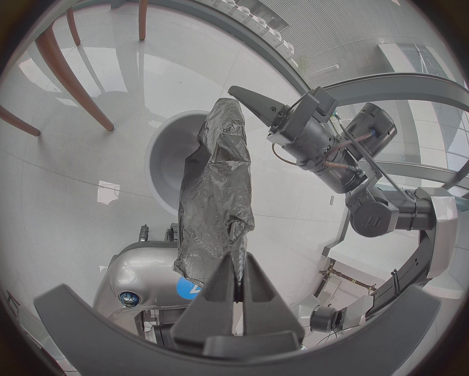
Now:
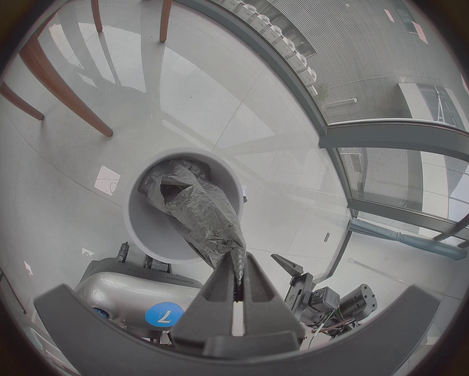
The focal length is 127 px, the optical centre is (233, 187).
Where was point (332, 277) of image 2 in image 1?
[344, 241]
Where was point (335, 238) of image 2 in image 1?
[340, 201]
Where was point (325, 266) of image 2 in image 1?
[335, 230]
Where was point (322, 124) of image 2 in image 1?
[308, 92]
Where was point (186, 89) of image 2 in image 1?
[176, 77]
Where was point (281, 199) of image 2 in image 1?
[281, 165]
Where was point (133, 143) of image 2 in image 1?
[138, 132]
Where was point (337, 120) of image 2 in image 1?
[323, 85]
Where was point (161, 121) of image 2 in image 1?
[160, 108]
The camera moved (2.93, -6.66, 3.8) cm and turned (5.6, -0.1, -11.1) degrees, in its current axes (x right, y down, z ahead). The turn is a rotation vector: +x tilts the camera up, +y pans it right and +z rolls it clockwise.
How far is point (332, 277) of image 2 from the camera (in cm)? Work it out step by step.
Same point in image 1: (344, 241)
Lens distortion: too large to triangulate
Depth ~ 176.7 cm
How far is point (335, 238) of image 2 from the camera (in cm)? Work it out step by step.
Same point in image 1: (340, 201)
Lens distortion: too large to triangulate
Depth ~ 144.9 cm
